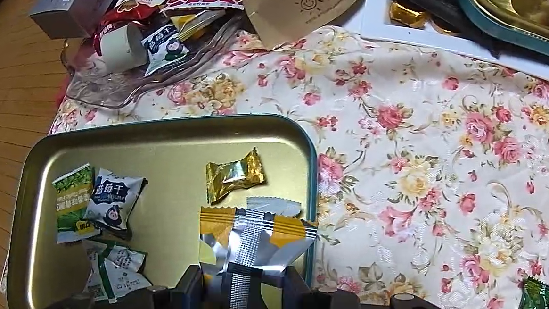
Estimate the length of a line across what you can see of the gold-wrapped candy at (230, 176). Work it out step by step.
True size ≈ 4.9 cm
Endpoints: (205, 185), (263, 166)
Apparent size = √((263 − 205)² + (185 − 166)²) = 61 px
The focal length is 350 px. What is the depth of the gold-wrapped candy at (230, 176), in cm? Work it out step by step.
Distance from the camera = focal length × true size / apparent size = 350 × 4.9 / 61 = 28.1 cm
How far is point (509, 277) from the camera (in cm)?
20.2
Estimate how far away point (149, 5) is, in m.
0.33
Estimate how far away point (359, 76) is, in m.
0.27
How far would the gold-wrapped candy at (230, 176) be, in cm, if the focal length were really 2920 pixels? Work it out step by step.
Distance from the camera = focal length × true size / apparent size = 2920 × 4.9 / 61 = 234.6 cm
